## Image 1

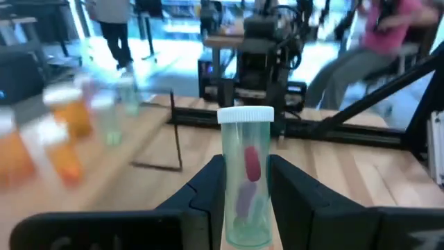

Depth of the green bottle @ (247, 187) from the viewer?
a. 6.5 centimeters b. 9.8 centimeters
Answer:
b
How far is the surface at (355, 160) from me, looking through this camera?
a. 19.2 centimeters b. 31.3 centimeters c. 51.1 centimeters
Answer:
c
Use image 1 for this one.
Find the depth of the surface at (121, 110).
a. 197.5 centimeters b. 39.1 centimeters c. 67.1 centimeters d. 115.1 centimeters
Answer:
b
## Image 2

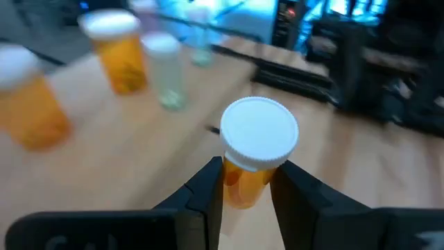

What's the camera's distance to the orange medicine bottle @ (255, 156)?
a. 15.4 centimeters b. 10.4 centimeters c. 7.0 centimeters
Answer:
c
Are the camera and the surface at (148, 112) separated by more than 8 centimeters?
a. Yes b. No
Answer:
a
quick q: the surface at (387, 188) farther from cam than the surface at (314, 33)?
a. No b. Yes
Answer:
b
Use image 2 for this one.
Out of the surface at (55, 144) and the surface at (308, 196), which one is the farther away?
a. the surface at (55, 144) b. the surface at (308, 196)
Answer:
a
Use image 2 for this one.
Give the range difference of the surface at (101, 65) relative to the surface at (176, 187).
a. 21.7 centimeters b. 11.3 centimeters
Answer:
b
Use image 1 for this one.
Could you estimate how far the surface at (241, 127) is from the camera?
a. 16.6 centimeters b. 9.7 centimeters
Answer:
b
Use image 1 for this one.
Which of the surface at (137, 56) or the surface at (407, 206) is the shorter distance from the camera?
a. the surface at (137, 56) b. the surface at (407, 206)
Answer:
b
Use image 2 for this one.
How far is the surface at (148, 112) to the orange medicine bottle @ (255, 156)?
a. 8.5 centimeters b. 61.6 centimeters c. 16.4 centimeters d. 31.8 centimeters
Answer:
c
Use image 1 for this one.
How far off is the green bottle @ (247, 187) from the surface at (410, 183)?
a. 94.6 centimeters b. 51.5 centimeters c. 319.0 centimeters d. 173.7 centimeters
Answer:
b
